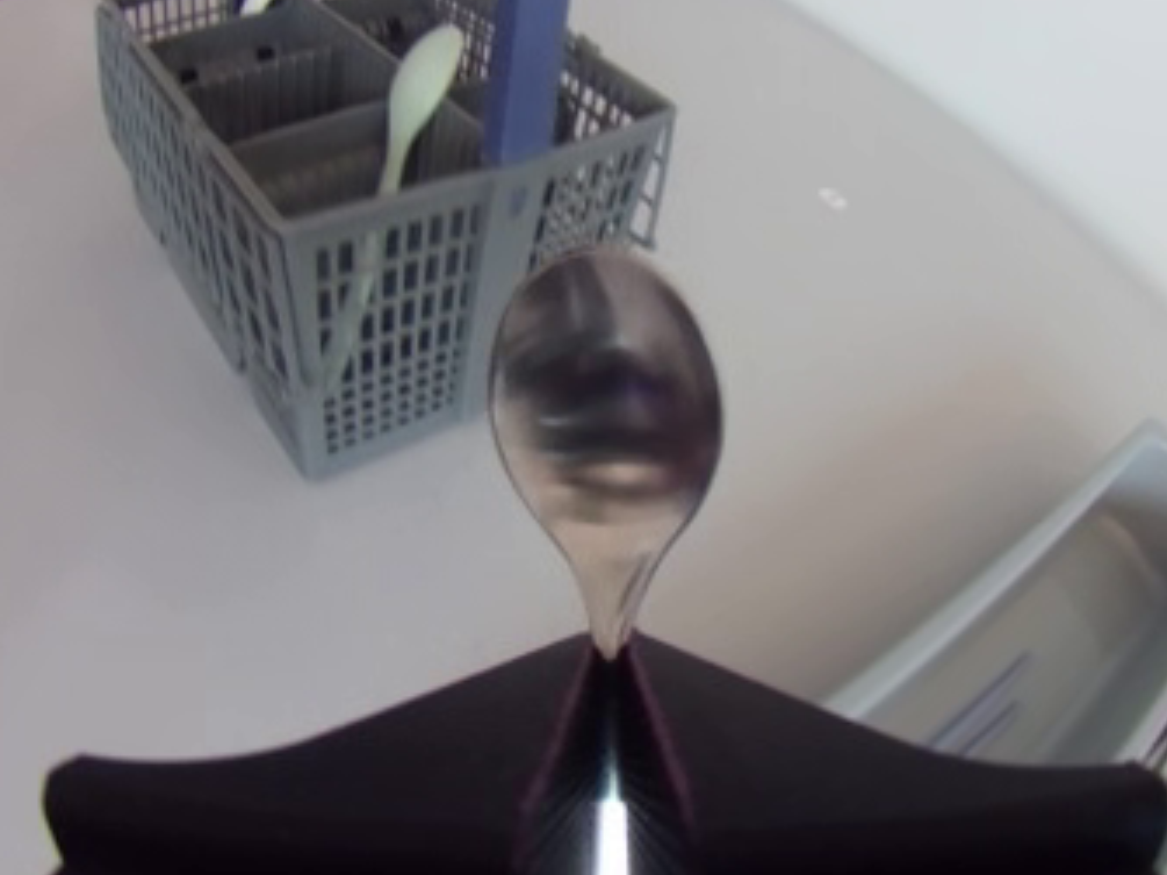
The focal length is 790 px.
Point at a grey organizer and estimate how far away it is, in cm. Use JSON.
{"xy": [1043, 671], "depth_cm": 29.2}
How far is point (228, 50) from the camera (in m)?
0.269
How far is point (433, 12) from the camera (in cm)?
32.4
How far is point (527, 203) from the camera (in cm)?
22.9
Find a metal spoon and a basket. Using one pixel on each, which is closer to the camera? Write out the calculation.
Metal spoon: pixel (600, 381), depth ≈ 8.5 cm
Basket: pixel (245, 99), depth ≈ 26.7 cm
Compare the depths: 8.5 < 26.7
Closer to the camera: metal spoon
